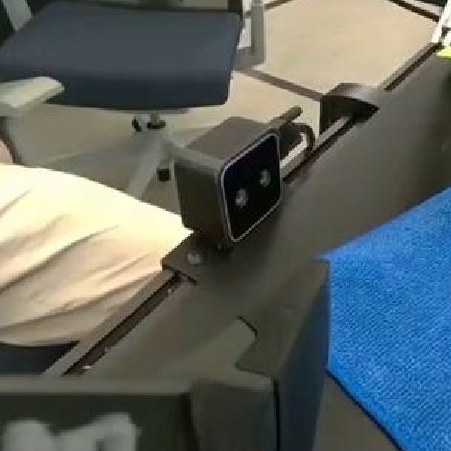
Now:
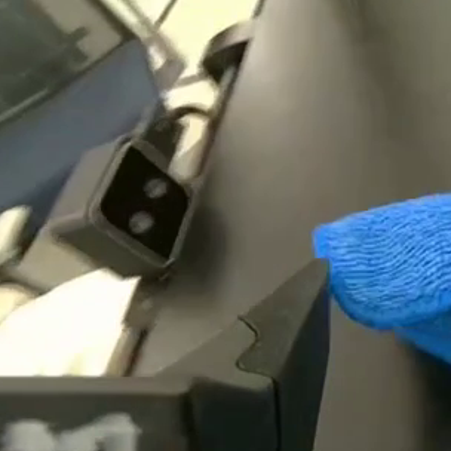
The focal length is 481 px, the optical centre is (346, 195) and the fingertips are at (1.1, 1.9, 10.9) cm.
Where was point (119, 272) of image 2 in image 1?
[185, 221]
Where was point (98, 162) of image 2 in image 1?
[244, 132]
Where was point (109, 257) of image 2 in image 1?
[195, 206]
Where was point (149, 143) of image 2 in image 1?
[276, 138]
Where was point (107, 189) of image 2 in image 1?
[241, 157]
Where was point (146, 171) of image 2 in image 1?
[270, 161]
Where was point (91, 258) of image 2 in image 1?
[179, 200]
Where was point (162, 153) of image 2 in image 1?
[280, 152]
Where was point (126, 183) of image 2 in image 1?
[253, 161]
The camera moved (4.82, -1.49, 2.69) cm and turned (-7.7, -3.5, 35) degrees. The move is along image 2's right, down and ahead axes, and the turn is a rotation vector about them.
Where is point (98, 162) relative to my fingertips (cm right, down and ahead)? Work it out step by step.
In image 1: (244, 132)
Lens distortion: small
Corrected for the turn = (244, 132) rotated by (7.7, 3.5, -35) degrees = (234, 132)
Disparity in x = 234 − 98 = 136 px
Pixels from centre = 234 − 346 = -112 px
Depth = (focal length × move right − pixels from centre × move ahead) / disparity = (481 × 4.82 − (-112) × 2.69) / 136 = (2318.42 − (-301.28)) / 136 = 2619.7 / 136 = 19.3 cm
Right of the camera = (x − centre x) × depth / focal length = (98 − 346) × 19.3 / 481 = -10.0 cm
Down from the camera = (y − centre y) × depth / focal length = (162 − 195) × 19.3 / 481 = -1.3 cm
Offset = (right, down, depth) − fingertips = (-10.0, -1.3, 19.3) − (1.1, 1.9, 10.9) = (-11.1, -3.2, 8.4) cm
Would closing now pinch that exact spot? no
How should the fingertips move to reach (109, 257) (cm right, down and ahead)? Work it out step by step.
In image 1: (195, 206)
Lens distortion: small
Corrected for the turn = (195, 206) rotated by (7.7, 3.5, -35) degrees = (240, 220)
Disparity in x = 240 − 109 = 131 px
Pixels from centre = 240 − 346 = -106 px
Depth = (focal length × move right − pixels from centre × move ahead) / disparity = (481 × 4.82 − (-106) × 2.69) / 131 = (2318.42 − (-285.14)) / 131 = 2603.56 / 131 = 19.9 cm
Right of the camera = (x − centre x) × depth / focal length = (109 − 346) × 19.9 / 481 = -9.8 cm
Down from the camera = (y − centre y) × depth / focal length = (257 − 195) × 19.9 / 481 = 2.6 cm
Offset = (right, down, depth) − fingertips = (-9.8, 2.6, 19.9) − (1.1, 1.9, 10.9) = (-10.9, 0.7, 9.0) cm
Would closing now pinch that exact spot? no
